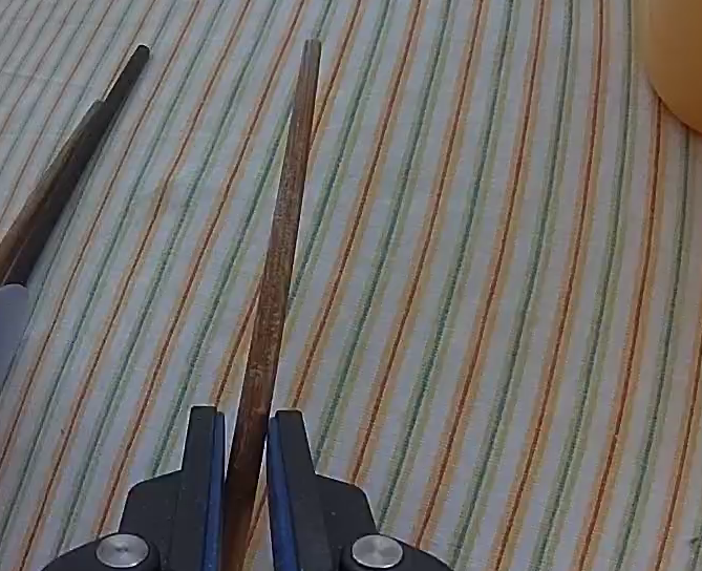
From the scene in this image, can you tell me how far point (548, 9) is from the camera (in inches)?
6.96

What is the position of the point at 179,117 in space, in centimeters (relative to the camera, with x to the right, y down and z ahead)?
(-5.1, -5.1, 18.5)

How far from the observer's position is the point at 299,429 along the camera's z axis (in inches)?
4.56

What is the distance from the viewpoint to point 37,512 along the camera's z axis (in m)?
0.151

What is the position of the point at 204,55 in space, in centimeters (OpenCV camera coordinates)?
(-4.5, -7.3, 19.2)

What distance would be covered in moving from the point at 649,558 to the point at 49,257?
0.591ft

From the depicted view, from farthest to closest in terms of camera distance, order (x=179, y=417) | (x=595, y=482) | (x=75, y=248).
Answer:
(x=75, y=248) → (x=179, y=417) → (x=595, y=482)

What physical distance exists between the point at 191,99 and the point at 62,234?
0.057 metres

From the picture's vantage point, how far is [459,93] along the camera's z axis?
0.172 metres

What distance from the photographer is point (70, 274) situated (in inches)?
6.83

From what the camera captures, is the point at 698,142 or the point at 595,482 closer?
the point at 595,482

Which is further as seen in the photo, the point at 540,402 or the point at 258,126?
the point at 258,126

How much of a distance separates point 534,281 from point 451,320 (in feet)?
0.074

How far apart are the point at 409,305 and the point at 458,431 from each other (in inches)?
1.27

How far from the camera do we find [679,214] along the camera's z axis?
0.495ft

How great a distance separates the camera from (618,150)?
0.159 meters

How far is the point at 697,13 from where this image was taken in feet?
0.399
